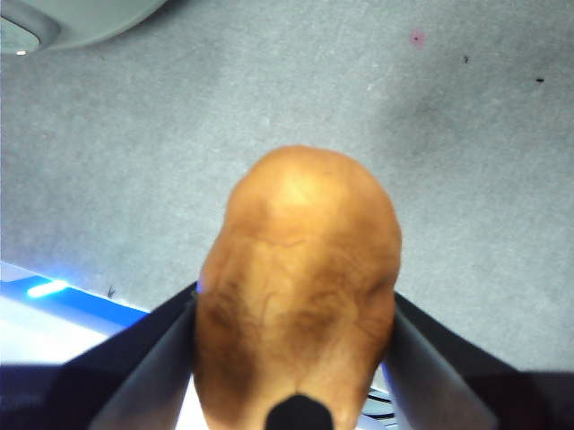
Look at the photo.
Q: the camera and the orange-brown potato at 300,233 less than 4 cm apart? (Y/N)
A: N
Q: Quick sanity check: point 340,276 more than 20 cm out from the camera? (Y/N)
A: N
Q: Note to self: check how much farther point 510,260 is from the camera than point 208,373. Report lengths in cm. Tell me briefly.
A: Roughly 20.4 cm.
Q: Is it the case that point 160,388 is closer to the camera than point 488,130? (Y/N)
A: Y
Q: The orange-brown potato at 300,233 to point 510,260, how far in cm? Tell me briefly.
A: Around 26.6 cm.
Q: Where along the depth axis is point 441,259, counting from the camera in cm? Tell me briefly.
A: Maybe 30.2 cm.
